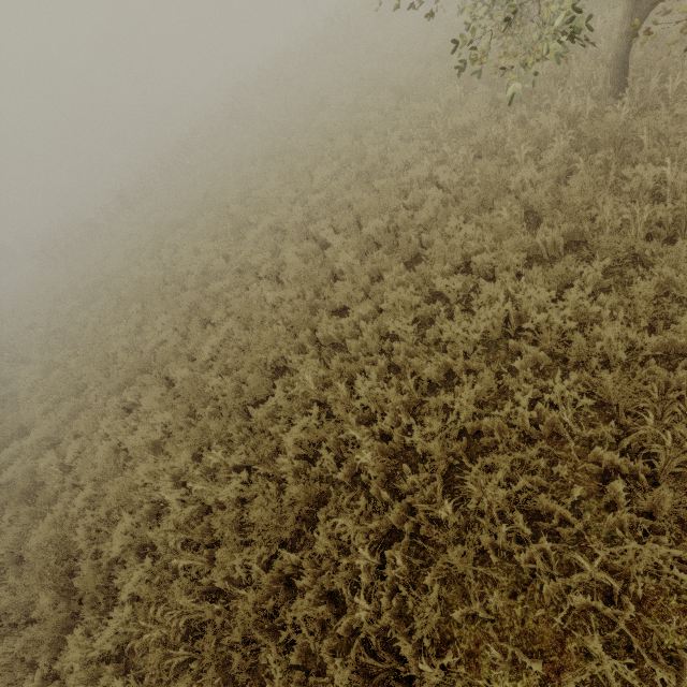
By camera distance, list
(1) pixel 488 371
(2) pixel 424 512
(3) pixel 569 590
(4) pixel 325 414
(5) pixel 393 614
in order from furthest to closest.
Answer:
(4) pixel 325 414 > (1) pixel 488 371 > (2) pixel 424 512 > (5) pixel 393 614 > (3) pixel 569 590

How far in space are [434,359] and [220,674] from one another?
4.51m

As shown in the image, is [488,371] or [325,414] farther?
[325,414]

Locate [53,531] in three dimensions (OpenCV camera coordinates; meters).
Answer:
(-5.12, 3.32, 6.05)

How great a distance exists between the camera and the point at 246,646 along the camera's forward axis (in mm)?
3828

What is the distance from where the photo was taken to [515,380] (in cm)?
440

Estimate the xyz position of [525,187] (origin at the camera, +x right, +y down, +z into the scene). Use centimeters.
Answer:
(340, -292, 641)

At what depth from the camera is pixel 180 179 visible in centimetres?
2281

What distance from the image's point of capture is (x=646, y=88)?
5855mm

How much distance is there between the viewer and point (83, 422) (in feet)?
26.4

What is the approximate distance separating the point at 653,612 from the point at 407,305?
4270 mm

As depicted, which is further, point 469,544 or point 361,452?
point 361,452

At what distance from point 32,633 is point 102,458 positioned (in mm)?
2931

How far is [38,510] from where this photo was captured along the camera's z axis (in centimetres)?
704

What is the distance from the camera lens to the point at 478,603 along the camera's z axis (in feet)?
9.59

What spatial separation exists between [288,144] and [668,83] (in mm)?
12476

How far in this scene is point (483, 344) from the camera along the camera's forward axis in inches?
196

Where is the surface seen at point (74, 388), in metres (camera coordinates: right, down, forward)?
(-8.35, 1.38, 10.67)

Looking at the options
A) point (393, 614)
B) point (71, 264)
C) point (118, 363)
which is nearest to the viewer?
point (393, 614)

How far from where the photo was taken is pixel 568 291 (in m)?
4.54

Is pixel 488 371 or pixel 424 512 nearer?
pixel 424 512

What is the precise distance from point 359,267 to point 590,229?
12.9 feet
